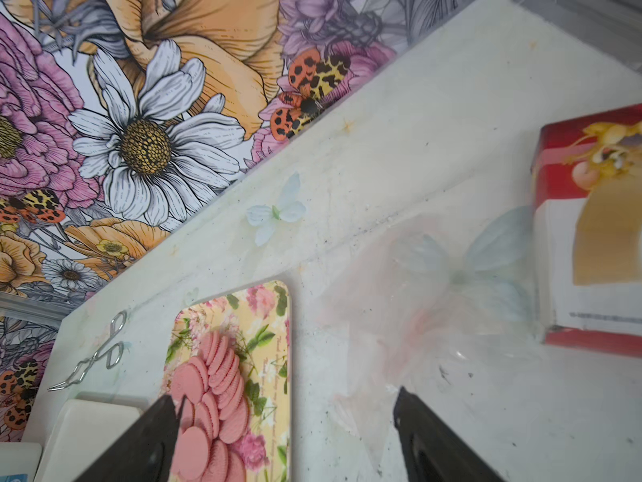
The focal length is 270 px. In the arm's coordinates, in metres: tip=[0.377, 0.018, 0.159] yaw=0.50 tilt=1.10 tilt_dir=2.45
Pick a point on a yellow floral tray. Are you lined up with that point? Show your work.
Yellow floral tray: at (250, 315)
Spot straight below the gripper: (410, 413)
Gap right in the picture ≈ -0.171 m
Gap up in the picture ≈ 0.099 m
Picture right, in the arm's axes = (cos(yaw), sin(yaw)) = (cos(0.50), sin(0.50)) = (0.878, 0.479)
Picture up, in the arm's axes = (-sin(yaw), cos(yaw)) = (-0.479, 0.878)
Move = gap right × picture right + gap up × picture up = -0.171 × (0.878, 0.479) + 0.099 × (-0.479, 0.878) = (-0.198, 0.005) m
Target = tip + move = (0.377, 0.018) + (-0.198, 0.005) = (0.179, 0.023) m
Length of the move = √((-0.198)² + 0.005²) = 0.198 m
Lined up (within 0.02 m)? 0.198 ≥ 0.02, so no
